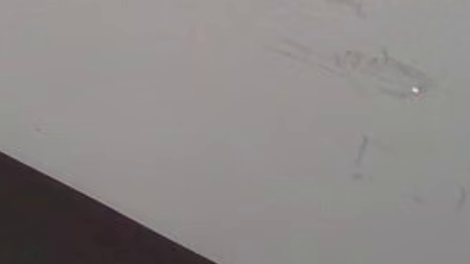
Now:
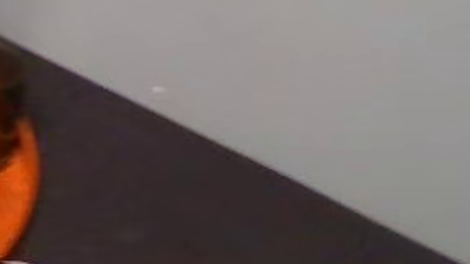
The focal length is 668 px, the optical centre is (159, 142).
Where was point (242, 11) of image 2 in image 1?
[43, 23]
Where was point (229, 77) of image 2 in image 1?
[30, 92]
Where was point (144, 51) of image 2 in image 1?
out of view
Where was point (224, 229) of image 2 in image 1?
[10, 256]
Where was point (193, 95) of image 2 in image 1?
out of view
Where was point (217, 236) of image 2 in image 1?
out of view
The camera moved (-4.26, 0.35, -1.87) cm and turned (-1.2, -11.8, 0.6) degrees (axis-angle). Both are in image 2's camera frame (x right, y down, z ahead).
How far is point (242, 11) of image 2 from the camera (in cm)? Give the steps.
In image 1: (43, 23)
Lens distortion: small
With the camera's turn undone = (43, 23) rotated by (1.2, 11.8, -0.6) degrees = (180, 11)
Disparity in x = 180 - 242 = -62 px
Pixels from centre = 180 - 159 = 21 px
Depth = (focal length * move right - pixels from centre * move ahead) / disparity = (668 * (-4.26) - 21 * (-1.87)) / (-62) = (-2845.68 - (-39.27)) / (-62) = -2806.41 / (-62) = 45.3 cm
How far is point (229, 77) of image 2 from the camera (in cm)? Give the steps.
In image 1: (30, 92)
Lens distortion: small
With the camera's turn undone = (30, 92) rotated by (1.2, 11.8, -0.6) degrees = (168, 80)
Disparity in x = 168 - 229 = -61 px
Pixels from centre = 168 - 159 = 9 px
Depth = (focal length * move right - pixels from centre * move ahead) / disparity = (668 * (-4.26) - 9 * (-1.87)) / (-61) = (-2845.68 - (-16.83)) / (-61) = -2828.85 / (-61) = 46.4 cm
